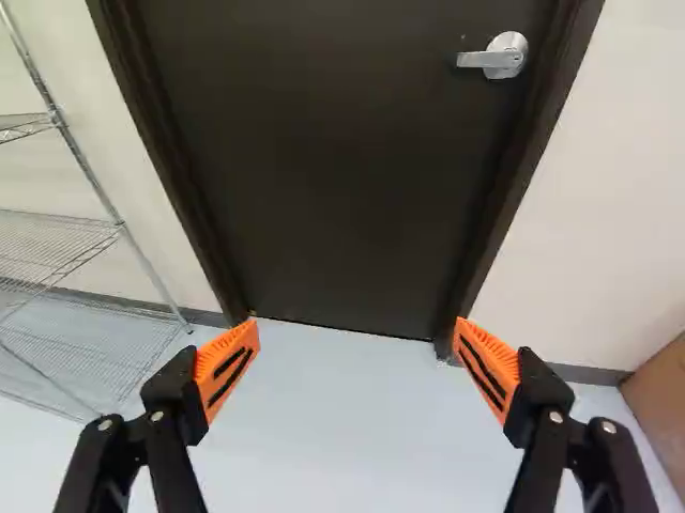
The z-distance from the camera to the point at <459, 207> is 73.8 cm.
The distance from the point at <134, 154> to the point at <241, 435> is 93.0 cm.
The scene depth at the point at <241, 435> is 84.7 cm.
From the viewpoint of this photo, the point at <300, 296> is 110.2 cm away.
